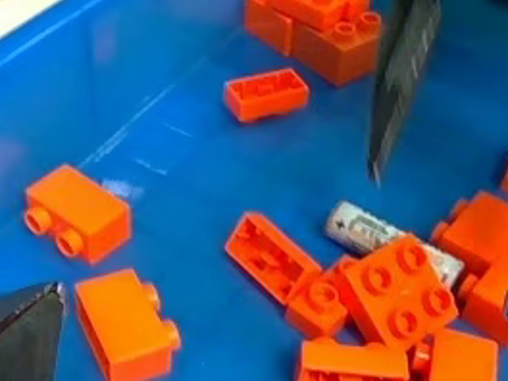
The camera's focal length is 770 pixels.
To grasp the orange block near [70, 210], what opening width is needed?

2.4 centimetres

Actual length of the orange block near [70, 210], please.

3.5 centimetres

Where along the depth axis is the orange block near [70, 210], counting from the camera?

24.5 centimetres

